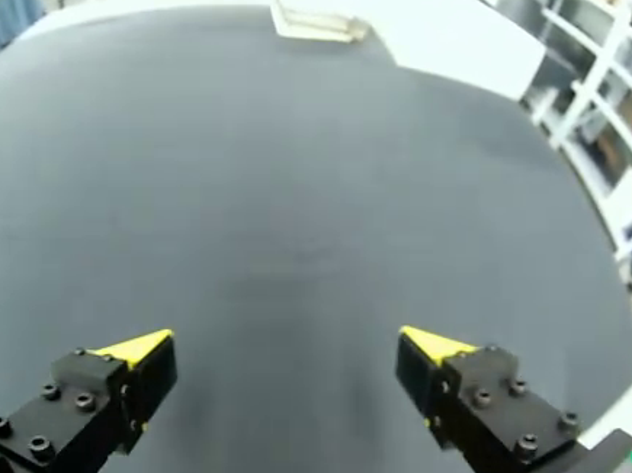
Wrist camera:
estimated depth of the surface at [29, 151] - 23.2 centimetres.
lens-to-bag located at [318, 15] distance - 44.8 centimetres.
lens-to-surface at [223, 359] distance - 18.0 centimetres.
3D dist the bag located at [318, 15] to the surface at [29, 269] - 56.3 centimetres.
